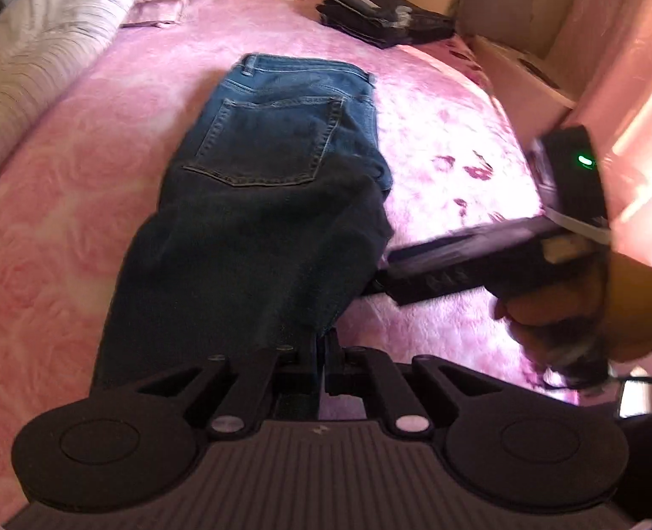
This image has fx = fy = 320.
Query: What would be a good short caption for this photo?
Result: Handling folded denim on a pink bed
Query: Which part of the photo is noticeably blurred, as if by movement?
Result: The hand and device at right
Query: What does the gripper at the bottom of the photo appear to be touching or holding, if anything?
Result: It appears to be gripping or touching the lower end of the dark blue denim garment.
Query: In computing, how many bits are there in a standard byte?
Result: Eight
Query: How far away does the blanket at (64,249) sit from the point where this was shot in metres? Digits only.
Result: 0.255
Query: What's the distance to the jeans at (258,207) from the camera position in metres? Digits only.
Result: 0.281
